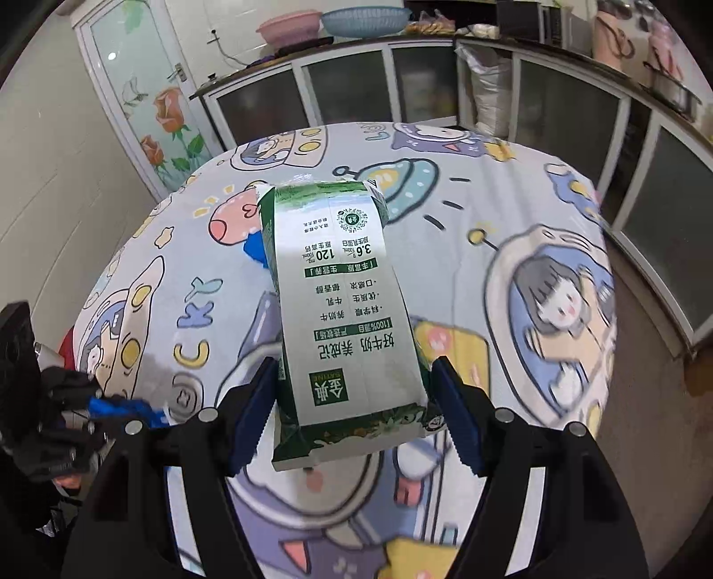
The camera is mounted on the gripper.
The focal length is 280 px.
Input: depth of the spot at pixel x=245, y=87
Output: 96.0 cm
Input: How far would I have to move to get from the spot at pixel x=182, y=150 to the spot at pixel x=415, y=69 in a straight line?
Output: 166.8 cm
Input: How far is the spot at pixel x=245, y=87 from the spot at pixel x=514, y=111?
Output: 131.5 cm
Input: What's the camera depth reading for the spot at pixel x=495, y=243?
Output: 27.9 cm
